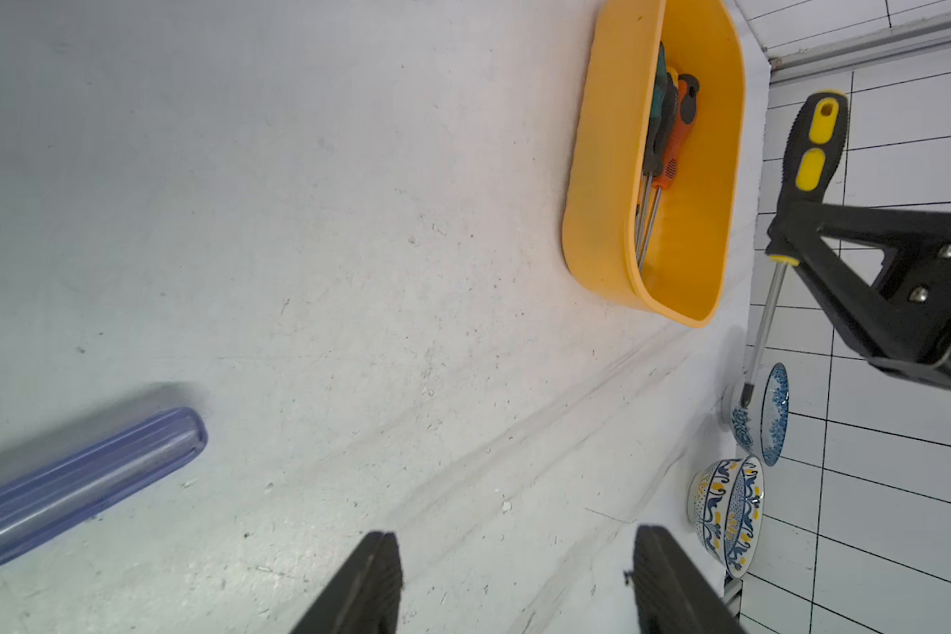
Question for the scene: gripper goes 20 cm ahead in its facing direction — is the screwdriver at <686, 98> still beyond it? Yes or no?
yes
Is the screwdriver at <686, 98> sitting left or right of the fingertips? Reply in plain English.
The screwdriver at <686, 98> is positioned to the gripper's right.
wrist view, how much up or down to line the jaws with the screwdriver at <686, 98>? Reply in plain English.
For the arm to point straight at the screwdriver at <686, 98>, its up/down shift in the gripper's own frame is 3.7 cm up.
